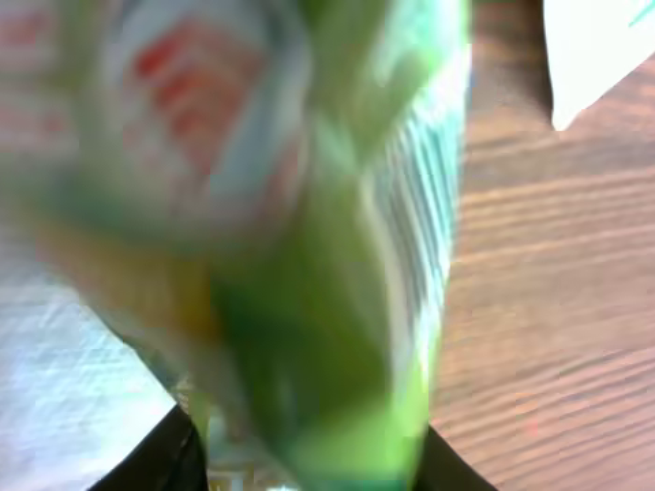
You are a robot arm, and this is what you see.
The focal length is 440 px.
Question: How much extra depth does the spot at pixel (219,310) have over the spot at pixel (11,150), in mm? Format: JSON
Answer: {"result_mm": 28}

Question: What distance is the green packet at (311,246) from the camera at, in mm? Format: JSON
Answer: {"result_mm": 122}

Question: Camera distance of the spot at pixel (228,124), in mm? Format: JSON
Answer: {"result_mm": 103}

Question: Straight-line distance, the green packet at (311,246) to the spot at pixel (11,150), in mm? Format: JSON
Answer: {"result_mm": 74}

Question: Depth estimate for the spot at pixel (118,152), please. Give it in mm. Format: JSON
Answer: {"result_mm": 97}

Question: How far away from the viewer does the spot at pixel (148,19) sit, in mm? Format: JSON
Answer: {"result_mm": 89}

